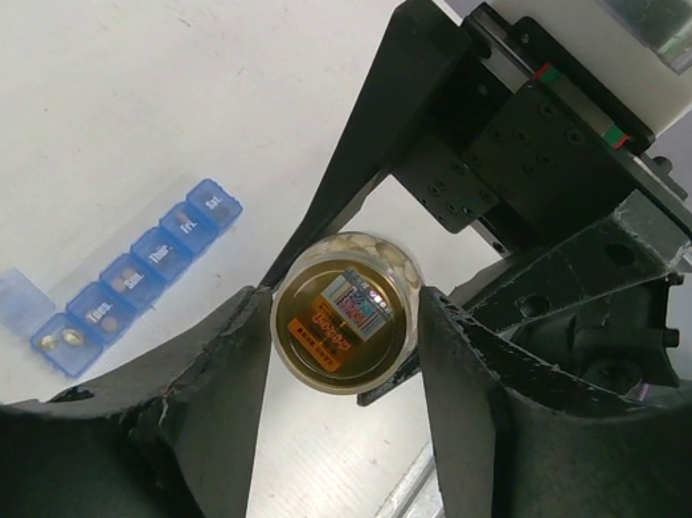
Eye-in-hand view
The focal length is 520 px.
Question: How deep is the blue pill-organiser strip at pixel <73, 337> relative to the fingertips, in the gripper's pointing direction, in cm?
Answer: Close to 7.9cm.

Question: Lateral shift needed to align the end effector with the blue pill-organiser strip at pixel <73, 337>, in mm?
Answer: 178mm left or so.

